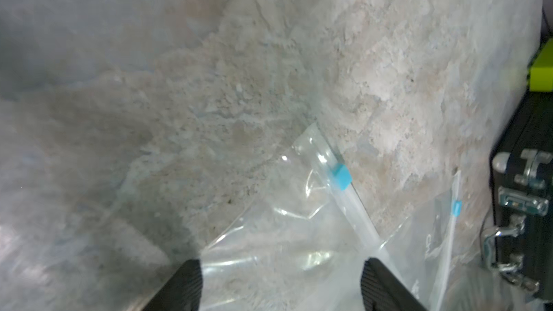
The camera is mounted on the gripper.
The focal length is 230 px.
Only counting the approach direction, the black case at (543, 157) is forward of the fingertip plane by 13.9 centimeters.
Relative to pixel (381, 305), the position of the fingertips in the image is higher.
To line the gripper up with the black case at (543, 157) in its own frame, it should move 27.0 centimeters to the right and 3.5 centimeters down.
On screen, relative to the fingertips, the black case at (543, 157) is higher.
